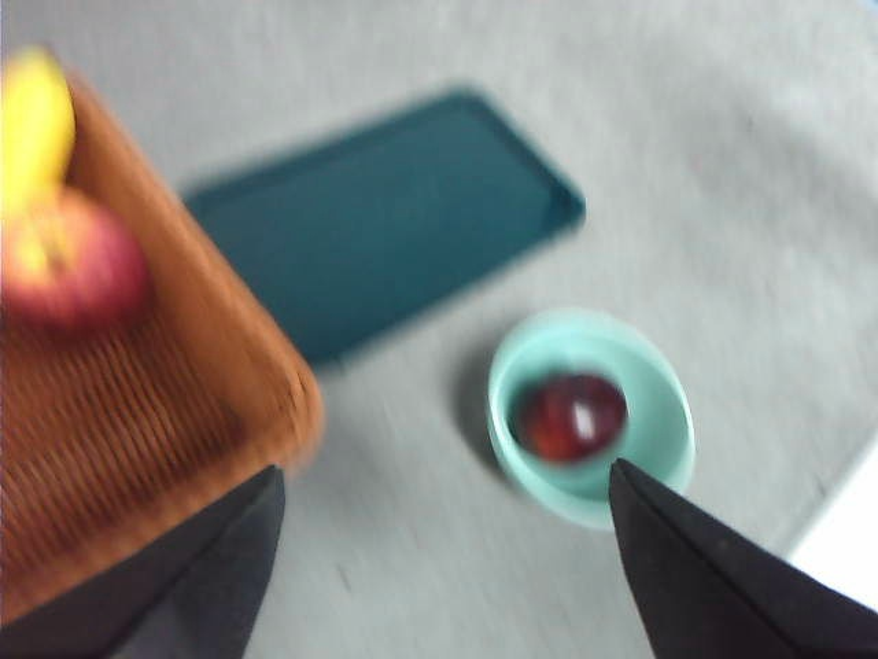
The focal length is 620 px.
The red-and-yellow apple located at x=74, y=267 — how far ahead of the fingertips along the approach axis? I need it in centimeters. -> approx. 18 centimeters
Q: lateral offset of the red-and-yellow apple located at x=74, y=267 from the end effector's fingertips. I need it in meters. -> left 0.18 meters
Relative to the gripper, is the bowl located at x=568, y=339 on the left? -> no
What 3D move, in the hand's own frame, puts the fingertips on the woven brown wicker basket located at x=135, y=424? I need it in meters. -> left 0.17 meters / down 0.09 meters / forward 0.19 meters
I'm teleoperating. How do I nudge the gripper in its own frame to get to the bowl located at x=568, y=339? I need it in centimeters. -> right 7 centimeters / down 7 centimeters / forward 26 centimeters
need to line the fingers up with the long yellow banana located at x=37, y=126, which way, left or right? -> left
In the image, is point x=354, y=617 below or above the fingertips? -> below
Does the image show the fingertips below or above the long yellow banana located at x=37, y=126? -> below
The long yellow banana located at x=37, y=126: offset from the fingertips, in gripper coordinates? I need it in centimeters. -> left 22 centimeters / up 6 centimeters / forward 25 centimeters
